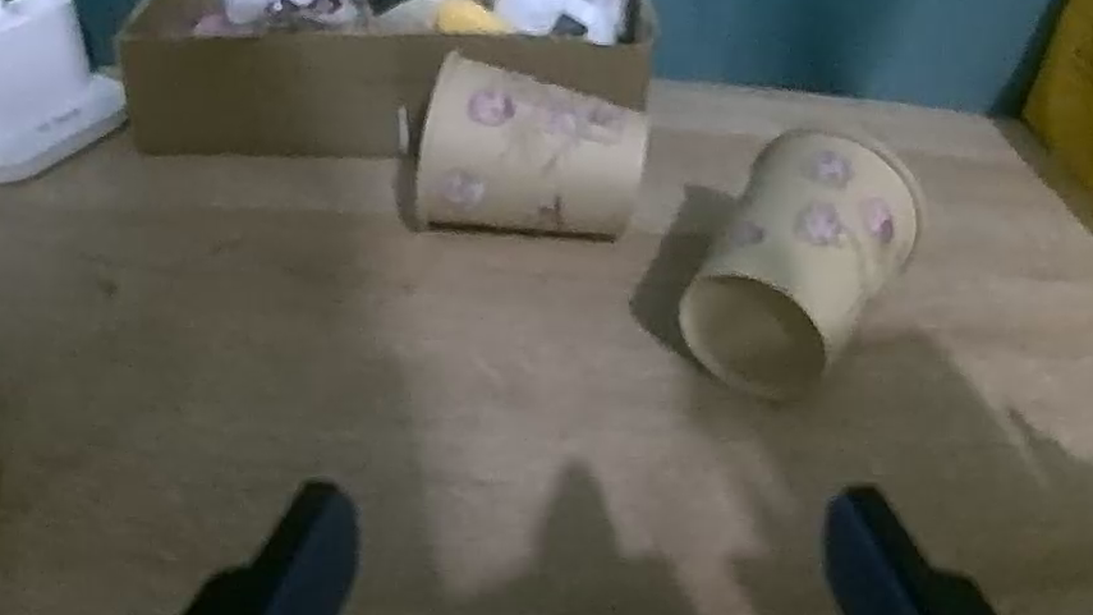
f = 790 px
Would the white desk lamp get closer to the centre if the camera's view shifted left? yes
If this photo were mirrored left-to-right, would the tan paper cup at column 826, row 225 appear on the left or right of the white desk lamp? left
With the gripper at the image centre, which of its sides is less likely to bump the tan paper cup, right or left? left
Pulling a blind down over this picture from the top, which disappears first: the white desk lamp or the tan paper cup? the white desk lamp
